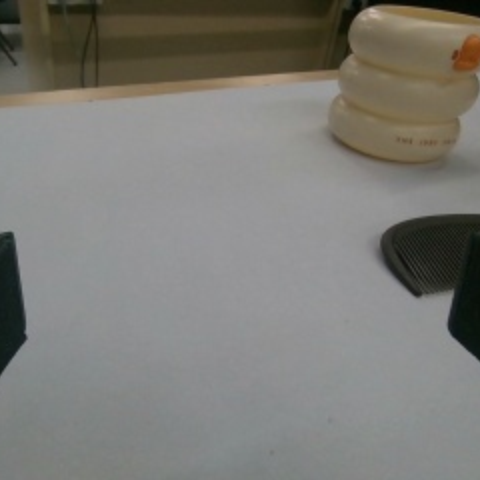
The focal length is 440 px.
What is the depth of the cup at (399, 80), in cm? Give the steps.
Real size ≈ 9.9 cm
Endpoints: (340, 66), (474, 99)
Size in the image = √((474 - 340)² + (99 - 66)²) = 138 px
Distance = focal length × real size / size in the image = 440 × 9.9 / 138 = 31.6 cm
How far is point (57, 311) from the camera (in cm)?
18.7
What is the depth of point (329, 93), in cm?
48.3
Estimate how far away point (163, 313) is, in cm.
19.1
